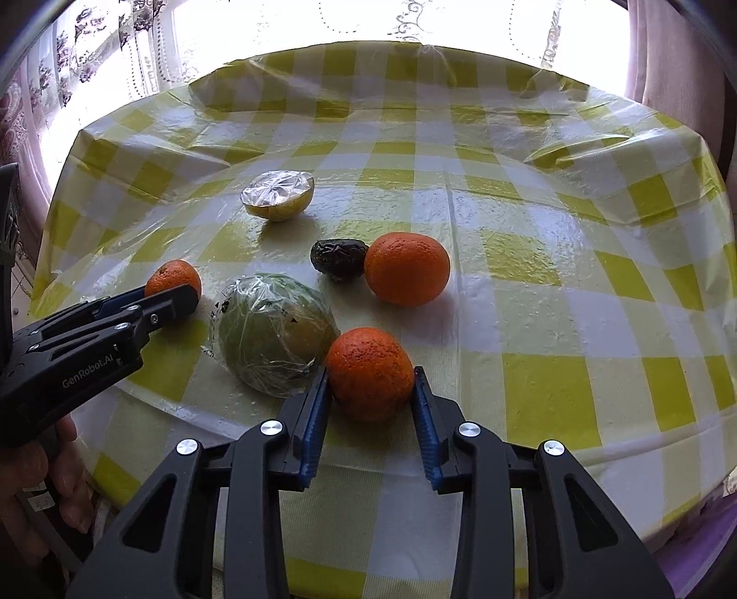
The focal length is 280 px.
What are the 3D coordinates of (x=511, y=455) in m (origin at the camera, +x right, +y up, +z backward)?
(0.042, -0.045, -0.069)

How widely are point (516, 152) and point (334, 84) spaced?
0.325 meters

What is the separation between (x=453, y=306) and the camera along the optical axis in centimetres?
16.0

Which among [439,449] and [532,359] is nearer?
[439,449]

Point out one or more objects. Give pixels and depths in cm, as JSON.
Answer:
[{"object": "bench", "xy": [529, 276], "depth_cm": 17.3}, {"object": "wrapped green fruit", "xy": [272, 333], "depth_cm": 11.6}]

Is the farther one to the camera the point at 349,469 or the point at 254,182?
the point at 254,182

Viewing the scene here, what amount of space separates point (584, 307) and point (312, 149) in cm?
37.8

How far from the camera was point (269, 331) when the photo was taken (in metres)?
0.116

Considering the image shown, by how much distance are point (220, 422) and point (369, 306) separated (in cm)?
10.4

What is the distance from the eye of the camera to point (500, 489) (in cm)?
5.2

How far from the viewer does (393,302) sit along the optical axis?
149 millimetres

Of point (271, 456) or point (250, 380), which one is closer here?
point (271, 456)

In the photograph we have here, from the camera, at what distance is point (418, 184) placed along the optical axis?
0.261 meters

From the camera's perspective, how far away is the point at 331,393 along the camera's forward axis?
110mm

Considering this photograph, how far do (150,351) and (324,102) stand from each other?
45.7 cm

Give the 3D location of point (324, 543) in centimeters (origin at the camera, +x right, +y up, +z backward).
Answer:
(-1.9, -9.6, -8.4)

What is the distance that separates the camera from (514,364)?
133mm

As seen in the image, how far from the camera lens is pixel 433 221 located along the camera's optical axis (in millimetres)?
217
